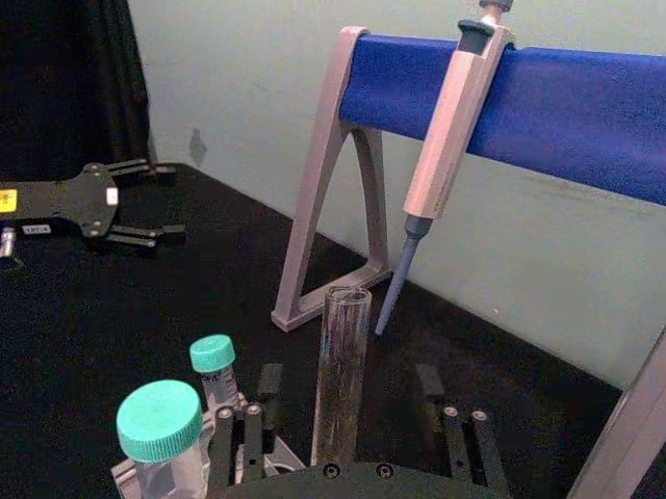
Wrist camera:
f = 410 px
Which is farther from the spot the photo was taken from, the point at (x=197, y=228) or the point at (x=71, y=403)?
[1] the point at (x=71, y=403)
[2] the point at (x=197, y=228)

[2] the point at (x=197, y=228)

Range to the point at (x=366, y=74)?
[1] 16 cm
[2] 32 cm

[2] 32 cm

Looking at this photo, would you say the point at (x=183, y=34) is nearer to the camera than the point at (x=254, y=375)?
[1] Yes
[2] No

[2] No

Depth comparison between the point at (x=519, y=232) and the point at (x=58, y=220): which is farther?
[1] the point at (x=58, y=220)
[2] the point at (x=519, y=232)

[2] the point at (x=519, y=232)

The point at (x=71, y=403) is how far from the point at (x=254, y=375)?
[1] 15 cm
[2] 26 cm

[1] 15 cm

